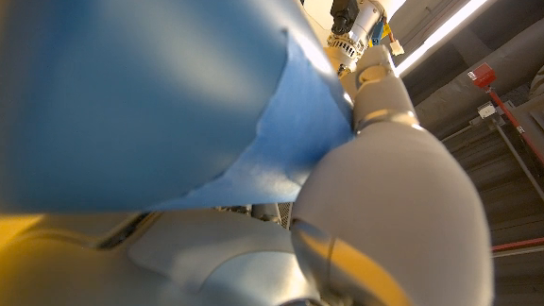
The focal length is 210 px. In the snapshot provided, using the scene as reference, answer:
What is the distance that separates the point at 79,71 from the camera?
0.045 metres

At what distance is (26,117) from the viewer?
0.045 meters

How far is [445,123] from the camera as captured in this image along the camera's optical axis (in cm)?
241.9

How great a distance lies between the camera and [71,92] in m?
0.045

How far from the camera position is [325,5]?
11.127 ft

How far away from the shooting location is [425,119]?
2554 millimetres

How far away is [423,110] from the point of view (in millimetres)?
2554

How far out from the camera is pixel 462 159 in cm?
263.1

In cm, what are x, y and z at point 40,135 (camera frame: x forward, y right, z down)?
(4.6, -5.0, -0.3)

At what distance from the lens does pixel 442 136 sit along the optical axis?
2.588 m

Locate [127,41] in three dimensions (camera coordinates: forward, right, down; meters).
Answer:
(0.046, -0.031, -0.022)
